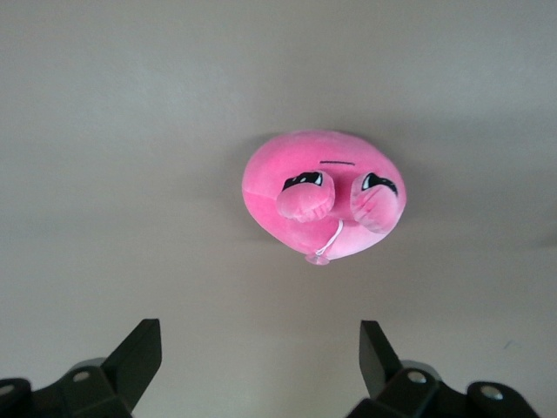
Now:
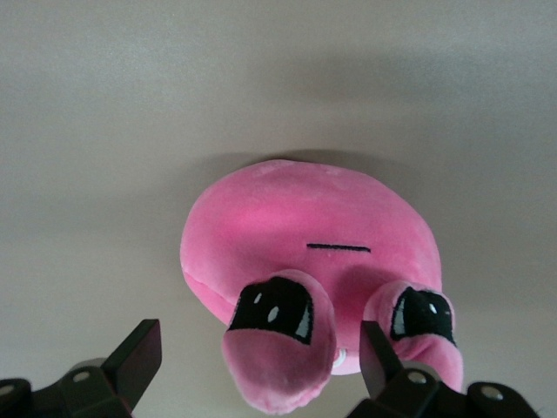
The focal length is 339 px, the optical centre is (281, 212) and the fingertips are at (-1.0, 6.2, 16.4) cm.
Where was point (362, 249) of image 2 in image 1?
[350, 163]
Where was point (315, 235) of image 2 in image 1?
[324, 157]
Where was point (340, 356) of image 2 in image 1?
[339, 226]
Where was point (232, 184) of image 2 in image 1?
[275, 140]
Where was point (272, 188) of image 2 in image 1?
[299, 138]
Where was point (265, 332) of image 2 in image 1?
[299, 184]
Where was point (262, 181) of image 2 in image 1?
[293, 136]
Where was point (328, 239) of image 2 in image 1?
[331, 158]
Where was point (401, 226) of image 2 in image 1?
[372, 156]
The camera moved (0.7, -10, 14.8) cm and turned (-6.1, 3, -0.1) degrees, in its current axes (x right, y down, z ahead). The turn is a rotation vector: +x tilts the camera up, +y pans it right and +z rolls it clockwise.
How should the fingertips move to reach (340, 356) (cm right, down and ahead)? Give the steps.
In image 1: (339, 226)
Lens distortion: small
With the camera's turn undone = (339, 226) rotated by (6.1, -3, 0.1) degrees = (321, 190)
Shift in y = 190 − 356 = -166 px
Pixels from centre = 190 − 212 = -22 px
Depth = (focal length × move down − pixels from centre × move ahead) / shift = (339 × (-10) − (-22) × 14.8) / (-166) = (-3390 − (-325.6)) / (-166) = -3064.4 / (-166) = 18.5 cm
Right of the camera = (x − centre x) × depth / focal length = (340 − 281) × 18.5 / 339 = 3.2 cm
Down from the camera = (y − centre y) × depth / focal length = (356 − 212) × 18.5 / 339 = 7.9 cm
From the fingertips = (right, down, depth) − fingertips = (3.2, 7.9, 18.5) − (-1.0, 6.2, 16.4) = (4.2, 1.7, 2.1) cm
Would closing now pinch that exact spot? no
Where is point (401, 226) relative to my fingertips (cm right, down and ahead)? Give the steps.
In image 1: (372, 156)
Lens distortion: small
With the camera's turn undone = (372, 156) rotated by (6.1, -3, 0.1) degrees = (355, 119)
Shift in y = 119 − 226 = -107 px
Pixels from centre = 119 − 212 = -93 px
Depth = (focal length × move down − pixels from centre × move ahead) / shift = (339 × (-10) − (-93) × 14.8) / (-107) = (-3390 − (-1376.4)) / (-107) = -2013.6 / (-107) = 18.8 cm
Right of the camera = (x − centre x) × depth / focal length = (401 − 281) × 18.8 / 339 = 6.7 cm
Down from the camera = (y − centre y) × depth / focal length = (226 − 212) × 18.8 / 339 = 0.8 cm
From the fingertips = (right, down, depth) − fingertips = (6.7, 0.8, 18.8) − (-1.0, 6.2, 16.4) = (7.7, -5.4, 2.4) cm
Would closing now pinch that exact spot? no
